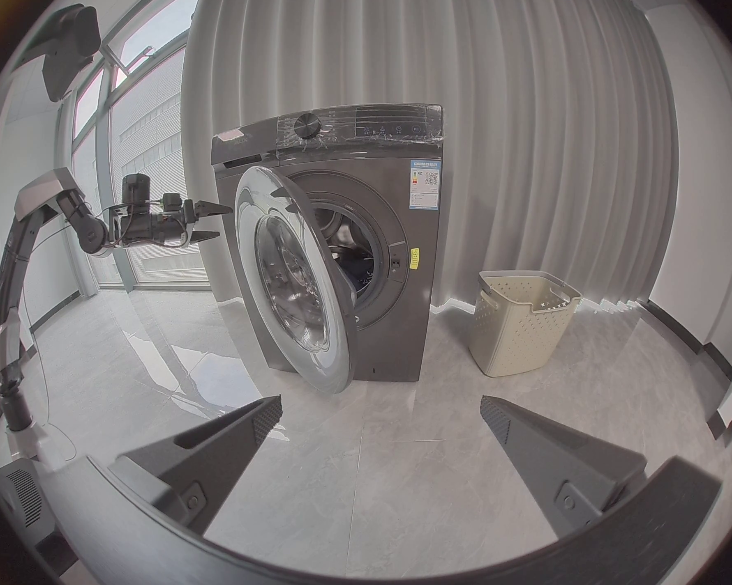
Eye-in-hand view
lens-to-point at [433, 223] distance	46.6 cm
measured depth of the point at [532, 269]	100.7 cm
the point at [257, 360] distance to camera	85.3 cm
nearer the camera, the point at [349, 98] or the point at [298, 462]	the point at [298, 462]
